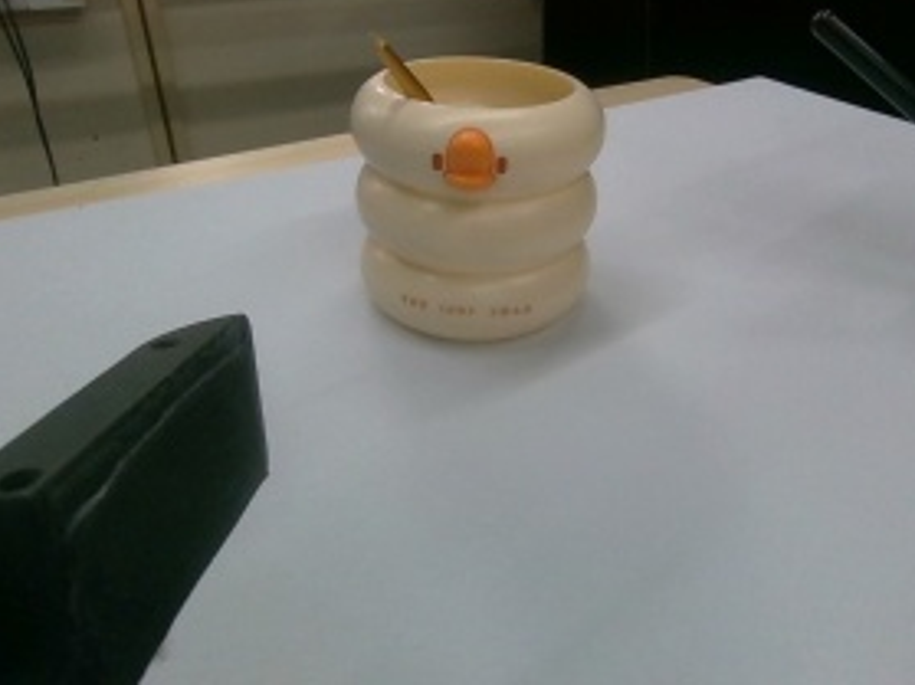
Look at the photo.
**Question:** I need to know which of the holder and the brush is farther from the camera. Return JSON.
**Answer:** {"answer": "brush"}

